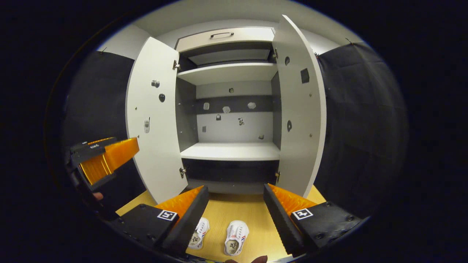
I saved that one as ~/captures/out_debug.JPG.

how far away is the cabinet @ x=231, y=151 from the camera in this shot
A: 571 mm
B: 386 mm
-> A
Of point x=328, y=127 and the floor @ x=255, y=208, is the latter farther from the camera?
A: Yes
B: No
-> B
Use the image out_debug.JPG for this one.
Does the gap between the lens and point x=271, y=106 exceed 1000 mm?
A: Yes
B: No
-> B
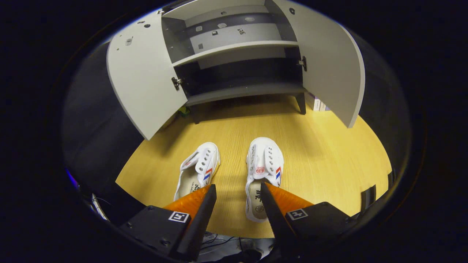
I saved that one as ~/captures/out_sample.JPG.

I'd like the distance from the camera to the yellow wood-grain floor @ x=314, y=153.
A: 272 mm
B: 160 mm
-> A
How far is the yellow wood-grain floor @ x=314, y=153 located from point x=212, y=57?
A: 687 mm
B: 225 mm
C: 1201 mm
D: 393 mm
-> A
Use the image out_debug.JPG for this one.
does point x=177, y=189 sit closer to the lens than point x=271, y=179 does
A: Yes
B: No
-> A
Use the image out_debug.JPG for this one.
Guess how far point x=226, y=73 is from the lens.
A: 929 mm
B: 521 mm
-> B
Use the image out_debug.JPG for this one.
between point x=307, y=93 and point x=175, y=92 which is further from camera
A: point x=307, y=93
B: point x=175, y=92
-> B
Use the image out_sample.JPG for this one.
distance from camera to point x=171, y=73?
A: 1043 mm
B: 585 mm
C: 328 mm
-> C
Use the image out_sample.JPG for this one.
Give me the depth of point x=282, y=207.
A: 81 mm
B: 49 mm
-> A
